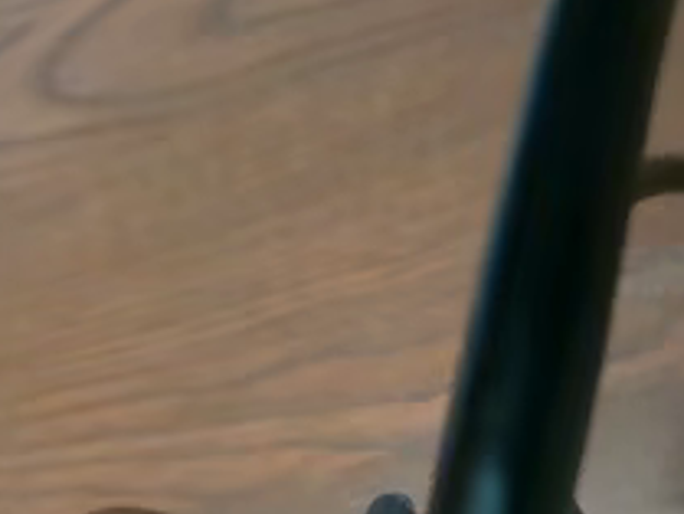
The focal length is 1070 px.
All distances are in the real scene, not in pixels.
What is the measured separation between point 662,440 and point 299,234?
203 mm

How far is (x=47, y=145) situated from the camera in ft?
1.998

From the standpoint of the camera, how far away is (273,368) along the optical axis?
0.537 m

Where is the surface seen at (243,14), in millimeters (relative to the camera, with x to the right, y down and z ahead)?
(-51, -130, 571)

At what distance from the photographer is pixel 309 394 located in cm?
52.8

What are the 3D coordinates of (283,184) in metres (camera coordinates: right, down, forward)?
(-0.029, -0.037, 0.549)

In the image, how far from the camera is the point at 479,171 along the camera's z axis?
50.9cm

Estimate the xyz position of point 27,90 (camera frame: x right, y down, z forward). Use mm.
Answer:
(-177, -96, 620)

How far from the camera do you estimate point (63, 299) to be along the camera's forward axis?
0.591 metres

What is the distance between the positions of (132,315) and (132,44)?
0.150 metres

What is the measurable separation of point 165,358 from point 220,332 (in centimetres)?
3.4

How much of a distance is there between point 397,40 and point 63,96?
19.9cm

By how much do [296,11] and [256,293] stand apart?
0.149 metres

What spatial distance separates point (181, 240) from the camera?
567 mm

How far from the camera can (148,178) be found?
580mm

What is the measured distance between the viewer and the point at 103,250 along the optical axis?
58.5cm

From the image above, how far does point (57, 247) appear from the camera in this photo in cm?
59.7
